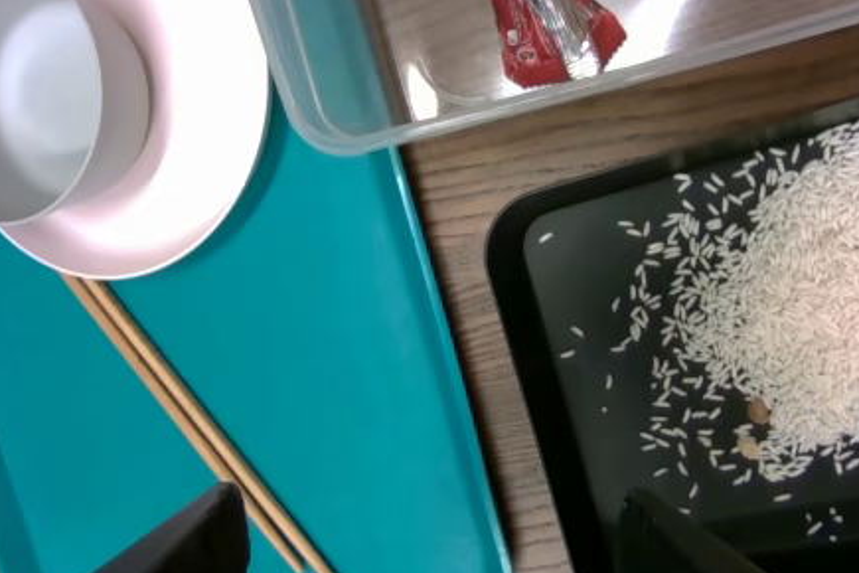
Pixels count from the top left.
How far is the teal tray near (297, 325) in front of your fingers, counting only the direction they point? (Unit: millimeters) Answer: about 206 millimeters
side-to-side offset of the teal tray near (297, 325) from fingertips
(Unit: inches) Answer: left 2.6 inches
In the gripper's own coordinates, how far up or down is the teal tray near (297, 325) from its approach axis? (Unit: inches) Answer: down 3.0 inches
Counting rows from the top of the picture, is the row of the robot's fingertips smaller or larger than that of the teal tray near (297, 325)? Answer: larger
